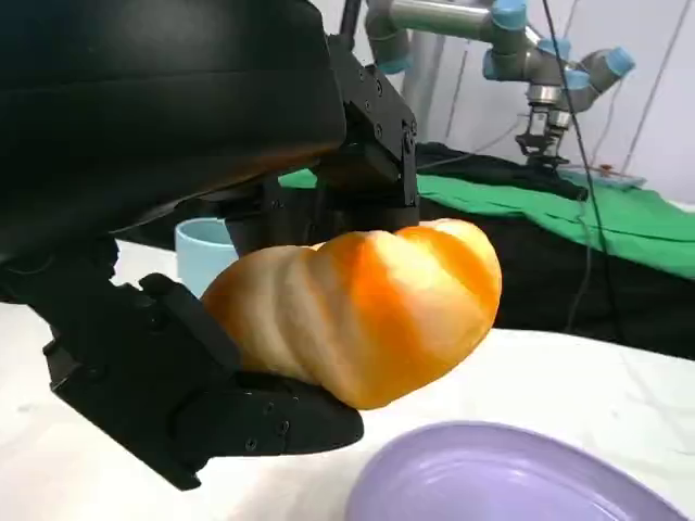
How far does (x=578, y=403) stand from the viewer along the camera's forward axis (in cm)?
37.4

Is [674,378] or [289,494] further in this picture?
[674,378]

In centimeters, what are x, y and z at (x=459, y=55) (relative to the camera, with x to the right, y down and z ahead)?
(45.7, -89.0, 182.5)

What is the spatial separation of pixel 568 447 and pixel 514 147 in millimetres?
1772

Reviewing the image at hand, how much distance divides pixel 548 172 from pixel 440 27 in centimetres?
44.6

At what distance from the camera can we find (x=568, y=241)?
65.3 centimetres

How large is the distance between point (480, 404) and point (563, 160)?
1018 millimetres

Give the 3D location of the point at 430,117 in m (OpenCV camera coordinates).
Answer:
(0.353, -0.664, 1.954)

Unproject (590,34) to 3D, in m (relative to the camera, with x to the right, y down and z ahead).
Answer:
(0.866, -0.838, 1.546)

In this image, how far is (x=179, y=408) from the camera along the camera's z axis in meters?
0.083

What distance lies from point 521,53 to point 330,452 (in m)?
0.979

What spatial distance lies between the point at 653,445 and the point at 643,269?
1.266 ft

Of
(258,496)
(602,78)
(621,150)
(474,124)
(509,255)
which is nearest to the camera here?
(258,496)

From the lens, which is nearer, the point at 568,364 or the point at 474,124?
the point at 568,364

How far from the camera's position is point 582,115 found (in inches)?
63.83

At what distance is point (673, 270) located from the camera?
62.2 centimetres

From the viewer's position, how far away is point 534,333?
0.498 m

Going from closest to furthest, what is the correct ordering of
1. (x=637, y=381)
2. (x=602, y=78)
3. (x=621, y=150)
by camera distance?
1. (x=637, y=381)
2. (x=602, y=78)
3. (x=621, y=150)

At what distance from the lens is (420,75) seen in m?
1.450

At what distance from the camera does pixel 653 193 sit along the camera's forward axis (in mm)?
1200

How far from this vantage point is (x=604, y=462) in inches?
10.19

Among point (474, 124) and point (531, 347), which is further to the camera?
point (474, 124)

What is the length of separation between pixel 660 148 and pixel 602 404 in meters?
1.616
